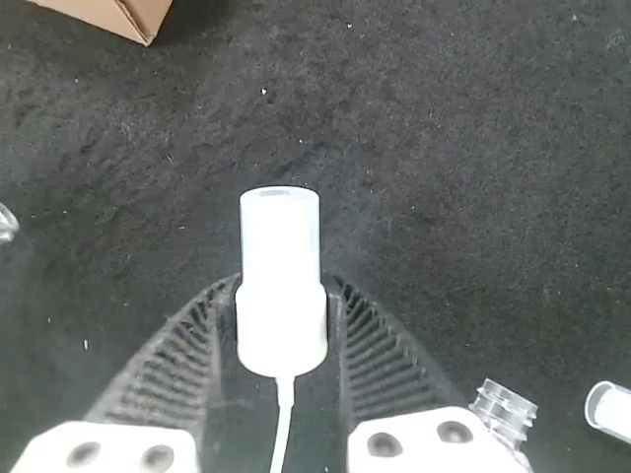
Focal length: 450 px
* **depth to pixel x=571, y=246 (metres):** 0.17
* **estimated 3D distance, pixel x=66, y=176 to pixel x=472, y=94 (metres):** 0.17
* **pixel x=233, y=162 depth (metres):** 0.18
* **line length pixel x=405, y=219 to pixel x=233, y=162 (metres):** 0.07
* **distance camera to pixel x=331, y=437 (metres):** 0.17
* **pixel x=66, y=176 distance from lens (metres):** 0.18
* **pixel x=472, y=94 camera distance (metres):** 0.18
